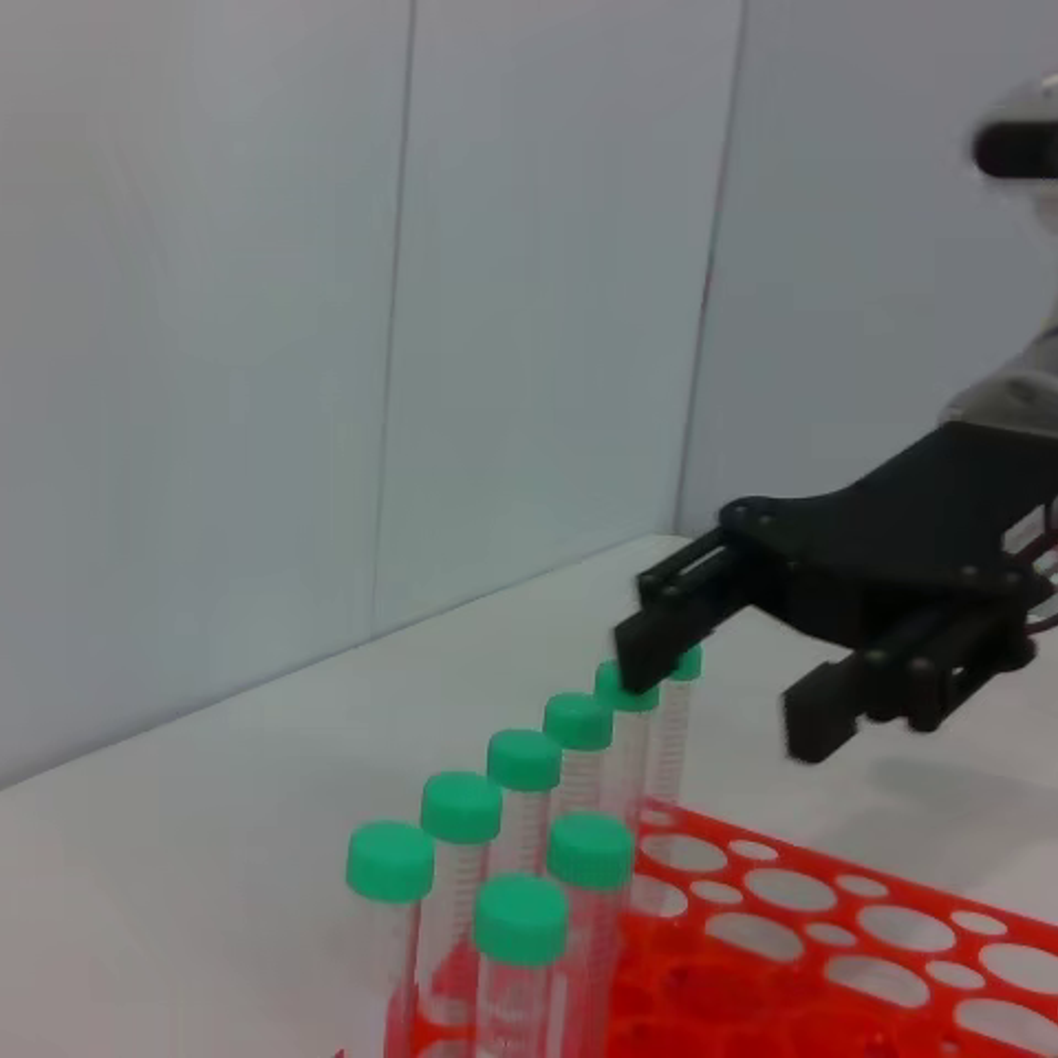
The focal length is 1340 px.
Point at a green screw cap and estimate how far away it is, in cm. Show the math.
Position in the image: (519, 920)
Edge pixels: (516, 965), (527, 875)
Apparent size = √((527 - 516)² + (965 - 875)²) = 91 px
True size ≈ 2.0 cm
Distance from the camera = focal length × true size / apparent size = 1340 × 2.0 / 91 = 29.5 cm
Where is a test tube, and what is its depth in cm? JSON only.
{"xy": [393, 854], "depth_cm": 32.0}
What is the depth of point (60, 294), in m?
0.56
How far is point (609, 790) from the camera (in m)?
0.44
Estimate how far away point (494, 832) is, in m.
0.35
